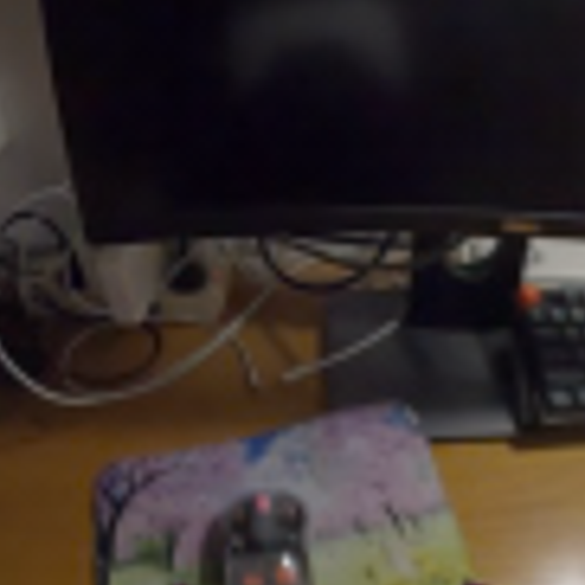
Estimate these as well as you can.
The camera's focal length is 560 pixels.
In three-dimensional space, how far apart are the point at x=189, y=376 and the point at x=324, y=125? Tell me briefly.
Straight line: 28.6 cm.
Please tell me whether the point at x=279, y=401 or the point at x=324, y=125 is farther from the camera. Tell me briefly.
The point at x=279, y=401 is deeper.
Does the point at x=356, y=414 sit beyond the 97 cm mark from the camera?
Nope.
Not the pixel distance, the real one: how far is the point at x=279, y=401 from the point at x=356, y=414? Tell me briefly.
Somewhere around 7.1 cm.
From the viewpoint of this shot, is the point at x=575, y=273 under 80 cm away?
Yep.
